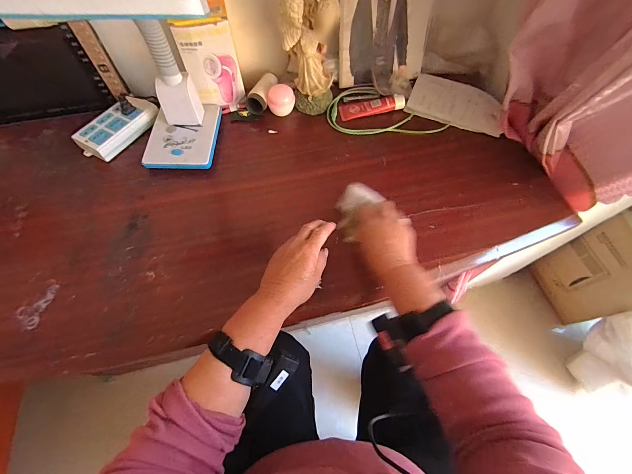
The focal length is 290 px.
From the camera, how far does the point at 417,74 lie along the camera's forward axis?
0.685 meters

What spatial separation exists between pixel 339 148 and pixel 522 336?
3.454 feet

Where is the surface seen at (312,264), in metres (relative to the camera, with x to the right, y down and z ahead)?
(-0.005, 0.037, 0.392)

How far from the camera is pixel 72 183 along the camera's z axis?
1.787ft

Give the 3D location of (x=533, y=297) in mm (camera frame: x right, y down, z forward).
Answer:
(799, 223, 1070)

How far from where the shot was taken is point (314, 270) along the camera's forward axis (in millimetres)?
394

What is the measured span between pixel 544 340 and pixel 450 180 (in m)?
0.900

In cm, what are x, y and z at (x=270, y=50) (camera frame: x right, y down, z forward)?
(-9.9, -40.5, 63.1)

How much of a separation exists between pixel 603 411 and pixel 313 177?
168.1 centimetres

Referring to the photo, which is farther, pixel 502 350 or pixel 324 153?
pixel 502 350

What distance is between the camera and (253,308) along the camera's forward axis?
1.185 ft

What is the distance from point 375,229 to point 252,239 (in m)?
0.213

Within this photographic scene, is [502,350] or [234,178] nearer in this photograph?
[234,178]

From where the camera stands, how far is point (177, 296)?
1.485 feet

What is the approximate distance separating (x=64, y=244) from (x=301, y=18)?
0.554m

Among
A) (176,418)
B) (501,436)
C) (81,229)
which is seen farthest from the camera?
(81,229)

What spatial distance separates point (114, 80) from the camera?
0.590 meters

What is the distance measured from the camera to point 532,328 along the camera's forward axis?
1.084 metres

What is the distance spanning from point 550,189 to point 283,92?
57.3 cm

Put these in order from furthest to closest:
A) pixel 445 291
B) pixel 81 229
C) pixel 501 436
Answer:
pixel 445 291 > pixel 81 229 > pixel 501 436

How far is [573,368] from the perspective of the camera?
3.081ft

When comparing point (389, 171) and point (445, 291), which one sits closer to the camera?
point (389, 171)

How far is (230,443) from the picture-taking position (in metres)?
0.321
